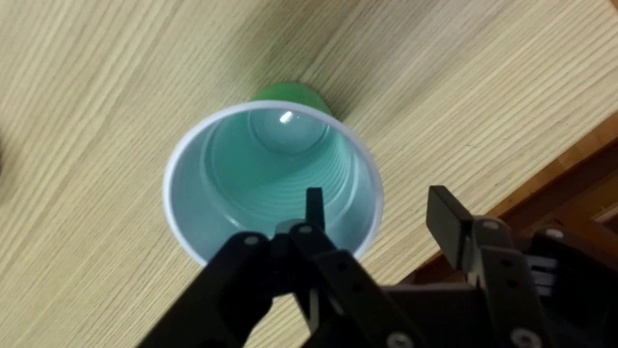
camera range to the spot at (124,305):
0.34 m
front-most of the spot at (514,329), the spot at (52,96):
the spot at (514,329)
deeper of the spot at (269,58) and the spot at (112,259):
the spot at (112,259)
